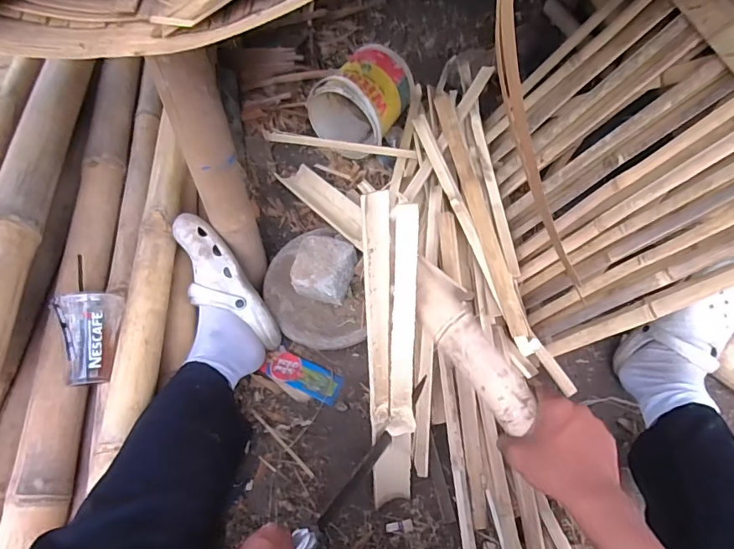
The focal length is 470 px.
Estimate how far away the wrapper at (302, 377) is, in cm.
84.7
